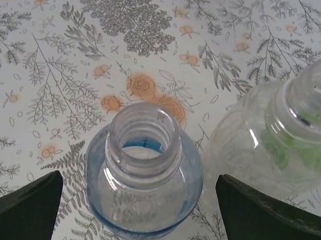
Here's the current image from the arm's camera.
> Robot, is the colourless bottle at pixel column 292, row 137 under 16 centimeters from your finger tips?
yes
